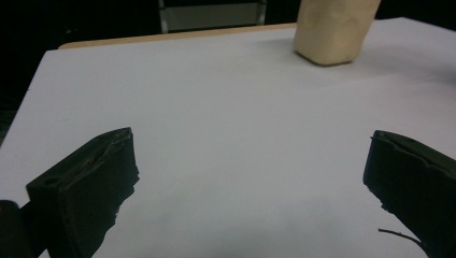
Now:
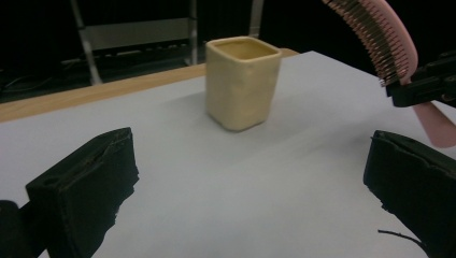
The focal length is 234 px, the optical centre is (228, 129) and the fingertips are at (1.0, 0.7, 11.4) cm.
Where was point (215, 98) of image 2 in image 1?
[306, 32]
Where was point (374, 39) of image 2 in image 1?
out of view
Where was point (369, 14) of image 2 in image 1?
out of view
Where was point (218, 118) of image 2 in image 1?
[307, 54]
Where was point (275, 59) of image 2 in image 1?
out of view
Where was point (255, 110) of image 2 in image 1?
[349, 41]
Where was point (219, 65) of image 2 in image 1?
out of view
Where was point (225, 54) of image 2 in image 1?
out of view
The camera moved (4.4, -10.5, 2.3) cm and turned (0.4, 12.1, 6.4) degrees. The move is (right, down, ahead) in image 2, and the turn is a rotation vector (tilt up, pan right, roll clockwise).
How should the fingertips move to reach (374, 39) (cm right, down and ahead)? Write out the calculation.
Same point in image 1: out of view, so can't triangulate
Depth ≈ 22.8 cm
Right of the camera ≈ 14.4 cm
Down from the camera ≈ -8.9 cm
From the fingertips = (right, down, depth) - fingertips = (14.4, -8.9, 22.8) - (1.0, 0.7, 11.4) = (13.4, -9.6, 11.4) cm
Between the fingers? no
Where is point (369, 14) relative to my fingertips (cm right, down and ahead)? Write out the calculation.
Same point in image 1: out of view, so can't triangulate
Depth ≈ 21.4 cm
Right of the camera ≈ 13.1 cm
Down from the camera ≈ -10.6 cm
From the fingertips = (right, down, depth) - fingertips = (13.1, -10.6, 21.4) - (1.0, 0.7, 11.4) = (12.1, -11.3, 10.0) cm
Between the fingers? no
